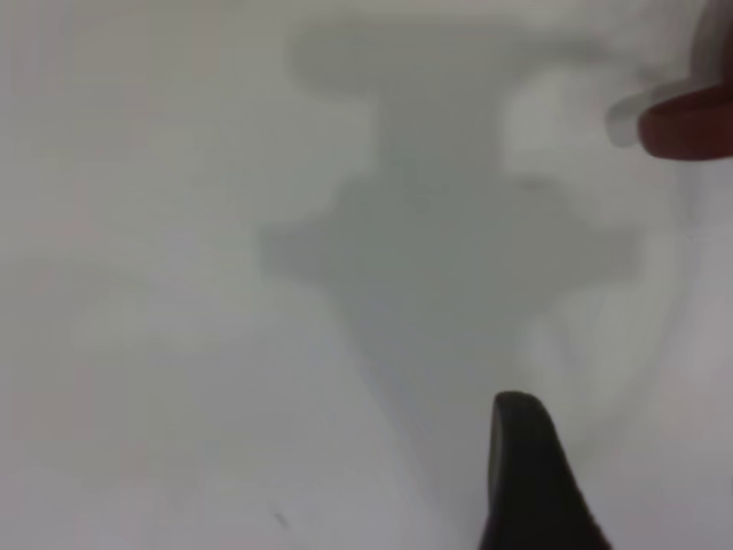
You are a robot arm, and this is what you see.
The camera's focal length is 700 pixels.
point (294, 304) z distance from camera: 329 mm
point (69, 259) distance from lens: 337 mm
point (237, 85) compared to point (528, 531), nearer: point (528, 531)
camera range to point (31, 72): 319 mm
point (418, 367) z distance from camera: 329 mm
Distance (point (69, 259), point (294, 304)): 110 mm
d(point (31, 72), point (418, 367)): 221 mm
